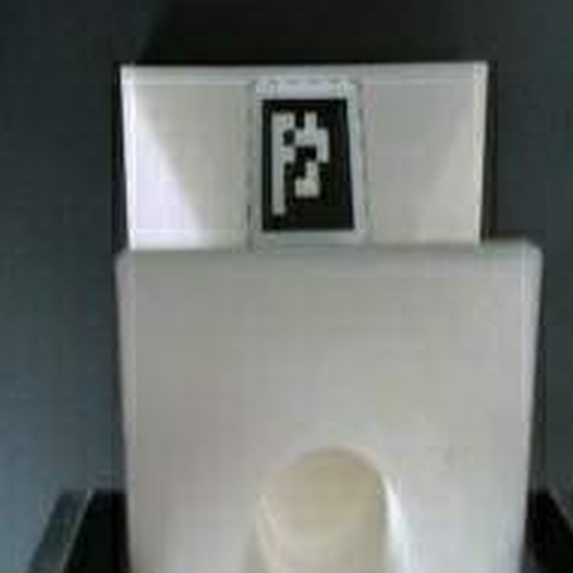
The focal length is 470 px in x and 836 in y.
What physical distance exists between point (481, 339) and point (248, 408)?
3.2cm

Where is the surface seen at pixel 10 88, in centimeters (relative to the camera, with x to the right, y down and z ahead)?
(-7.1, -2.9, 12.2)

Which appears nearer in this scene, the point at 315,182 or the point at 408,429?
the point at 408,429

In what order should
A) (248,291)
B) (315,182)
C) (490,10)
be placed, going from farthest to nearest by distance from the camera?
(490,10)
(315,182)
(248,291)

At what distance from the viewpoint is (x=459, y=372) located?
66 mm

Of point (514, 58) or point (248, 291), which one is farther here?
point (514, 58)

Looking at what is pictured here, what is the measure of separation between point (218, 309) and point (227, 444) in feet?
0.04

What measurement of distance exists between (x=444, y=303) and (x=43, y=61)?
0.349ft

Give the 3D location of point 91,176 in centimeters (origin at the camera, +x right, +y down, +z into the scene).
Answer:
(-5.1, -1.6, 12.6)

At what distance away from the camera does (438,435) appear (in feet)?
0.22

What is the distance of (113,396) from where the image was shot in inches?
5.27

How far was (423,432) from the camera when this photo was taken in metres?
0.07

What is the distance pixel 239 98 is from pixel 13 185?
7.1cm

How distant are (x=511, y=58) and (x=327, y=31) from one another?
48 mm

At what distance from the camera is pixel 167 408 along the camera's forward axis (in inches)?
2.59

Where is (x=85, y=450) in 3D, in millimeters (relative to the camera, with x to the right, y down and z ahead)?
(-57, 26, 136)

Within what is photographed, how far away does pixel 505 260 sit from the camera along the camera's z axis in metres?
0.06

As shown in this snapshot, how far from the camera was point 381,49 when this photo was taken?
0.12m

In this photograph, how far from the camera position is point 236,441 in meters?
0.07

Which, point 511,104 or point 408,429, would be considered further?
point 511,104

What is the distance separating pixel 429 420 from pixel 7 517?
126 mm

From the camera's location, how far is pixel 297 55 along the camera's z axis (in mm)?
122

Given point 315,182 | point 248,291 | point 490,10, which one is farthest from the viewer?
point 490,10
